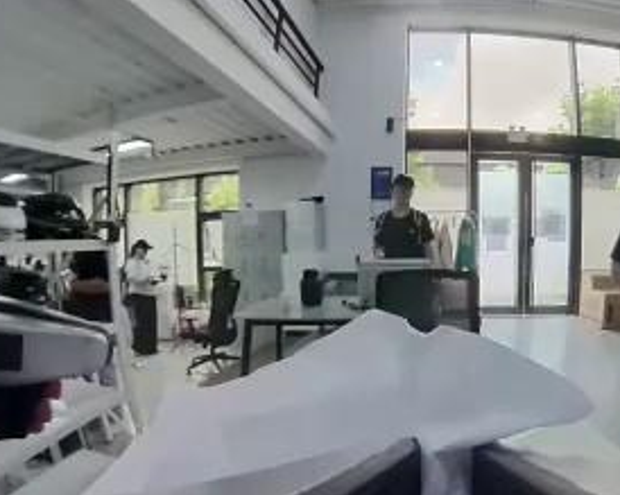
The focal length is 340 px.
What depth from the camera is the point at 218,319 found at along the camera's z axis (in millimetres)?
4570

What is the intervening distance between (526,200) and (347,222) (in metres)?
2.990

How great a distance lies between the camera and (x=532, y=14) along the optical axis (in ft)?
14.366

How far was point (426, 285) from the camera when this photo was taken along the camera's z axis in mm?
1616

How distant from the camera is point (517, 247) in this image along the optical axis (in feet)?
15.889

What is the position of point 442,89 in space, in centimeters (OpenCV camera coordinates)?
(204.0, -272.3, 519.5)

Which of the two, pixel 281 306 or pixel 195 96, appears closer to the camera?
pixel 281 306

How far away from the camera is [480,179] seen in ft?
16.591

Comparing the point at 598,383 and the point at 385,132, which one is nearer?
the point at 598,383

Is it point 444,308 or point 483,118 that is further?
point 483,118

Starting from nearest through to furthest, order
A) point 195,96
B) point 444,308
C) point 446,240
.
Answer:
point 444,308 < point 195,96 < point 446,240

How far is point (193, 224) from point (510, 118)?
5.822 metres

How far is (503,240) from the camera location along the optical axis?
193.87 inches

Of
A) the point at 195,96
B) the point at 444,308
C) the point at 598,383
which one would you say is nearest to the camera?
the point at 444,308

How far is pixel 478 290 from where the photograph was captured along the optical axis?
1.487 meters

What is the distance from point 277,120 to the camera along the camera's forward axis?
410.4cm

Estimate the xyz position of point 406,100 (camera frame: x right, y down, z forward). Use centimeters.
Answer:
(142.0, -241.8, 522.0)

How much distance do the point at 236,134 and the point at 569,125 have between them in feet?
17.958

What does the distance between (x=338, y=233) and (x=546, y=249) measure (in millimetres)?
3489

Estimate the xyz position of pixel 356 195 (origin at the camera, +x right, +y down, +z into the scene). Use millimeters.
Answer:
(705, -830, 5464)

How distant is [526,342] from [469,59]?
4.764 m

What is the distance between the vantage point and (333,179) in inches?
220.58

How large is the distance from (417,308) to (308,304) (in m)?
0.987
